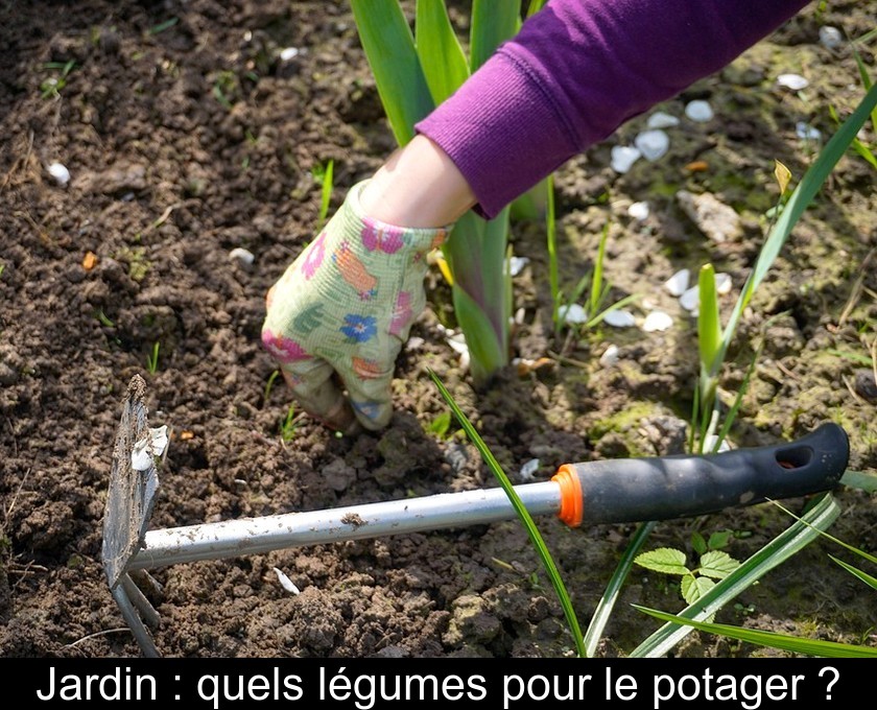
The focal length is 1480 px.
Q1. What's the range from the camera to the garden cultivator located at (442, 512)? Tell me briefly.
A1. About 68.1 centimeters.

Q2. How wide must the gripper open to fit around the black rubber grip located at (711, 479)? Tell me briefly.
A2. Just about 2.7 centimeters.

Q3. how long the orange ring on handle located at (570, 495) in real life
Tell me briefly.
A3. Around 3.0 centimeters long.

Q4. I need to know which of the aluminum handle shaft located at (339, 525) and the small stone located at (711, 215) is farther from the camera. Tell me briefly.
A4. The small stone, it's more distant.

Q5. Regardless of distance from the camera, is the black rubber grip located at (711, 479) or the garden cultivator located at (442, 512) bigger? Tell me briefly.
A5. Probably the garden cultivator.

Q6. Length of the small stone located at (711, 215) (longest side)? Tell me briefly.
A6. 4.6 centimeters or so.

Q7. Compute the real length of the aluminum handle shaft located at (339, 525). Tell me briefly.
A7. It's about 19.6 centimeters long.

